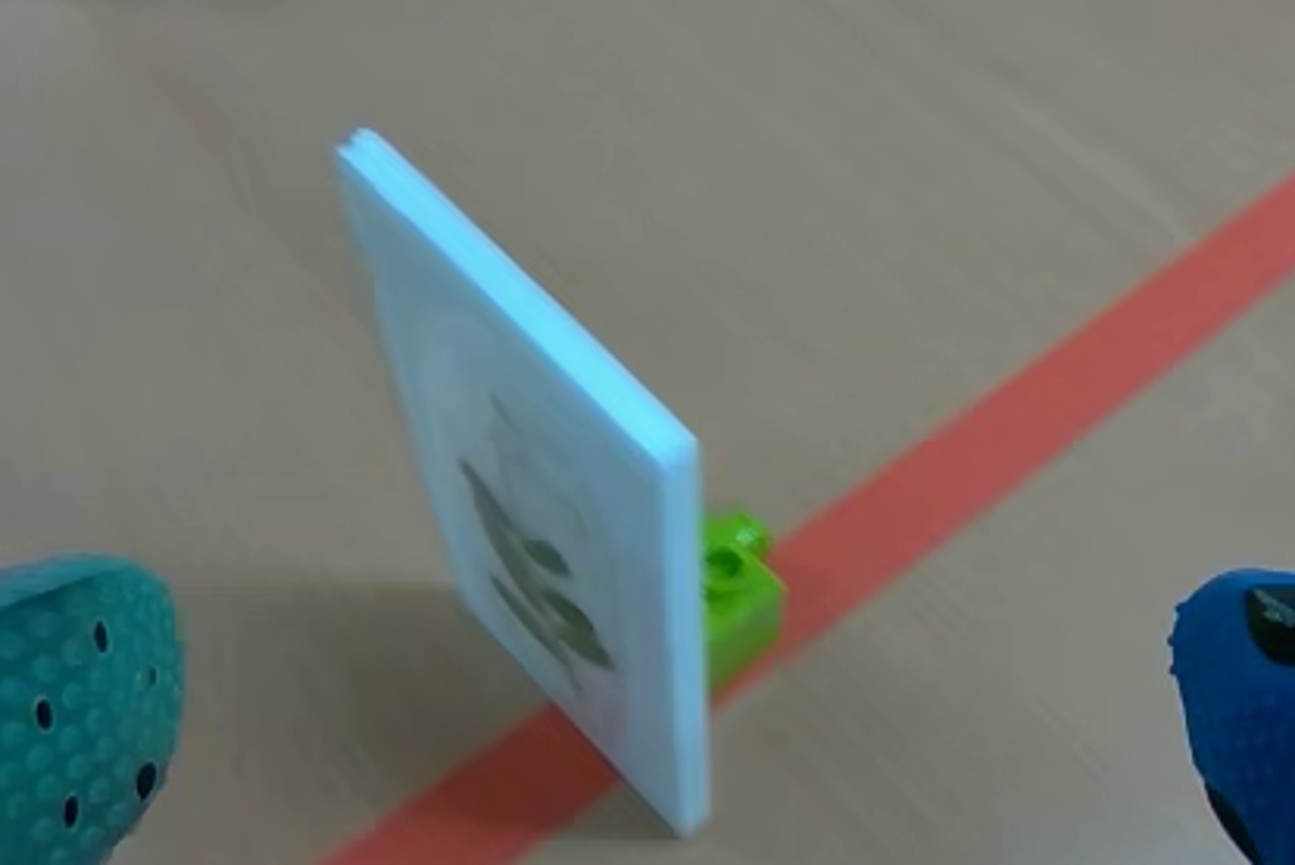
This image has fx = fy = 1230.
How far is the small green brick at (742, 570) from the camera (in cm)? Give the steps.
Real size ≈ 2.7 cm
Edges: (738, 512), (749, 662)
Size in pixels = √((749 - 738)² + (662 - 512)²) = 150 px
Depth = focal length · real size / size in pixels = 1230 · 2.7 / 150 = 22.1 cm
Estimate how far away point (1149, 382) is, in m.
0.265
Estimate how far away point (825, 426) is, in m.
0.255
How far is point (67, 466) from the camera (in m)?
0.243
